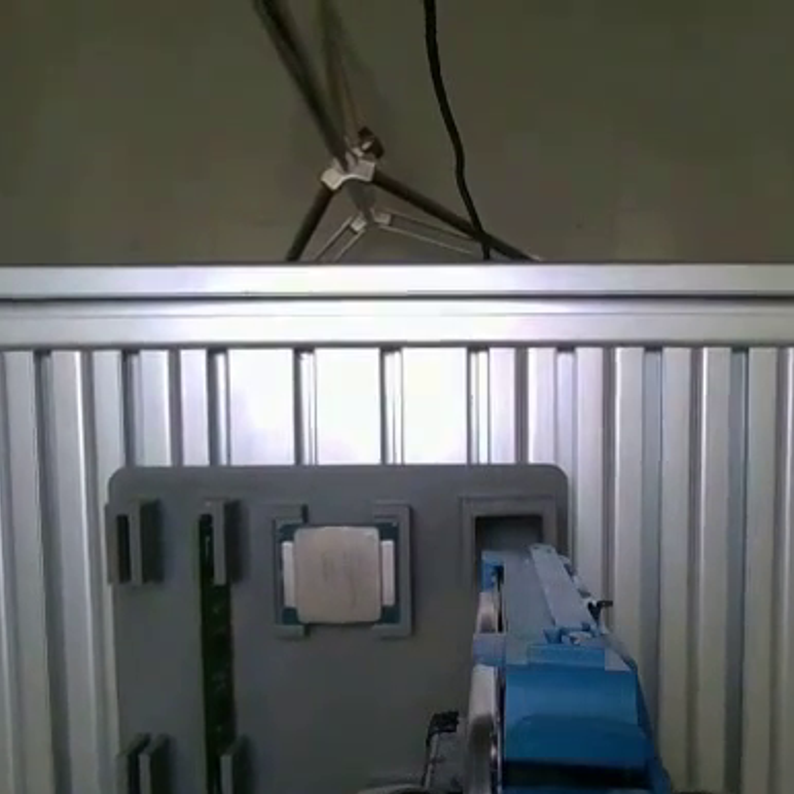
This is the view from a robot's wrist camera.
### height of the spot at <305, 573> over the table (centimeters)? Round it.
2 cm

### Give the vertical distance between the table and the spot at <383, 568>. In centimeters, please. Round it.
2 cm

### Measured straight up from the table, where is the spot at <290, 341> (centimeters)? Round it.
0 cm

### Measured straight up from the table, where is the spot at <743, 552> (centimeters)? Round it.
0 cm

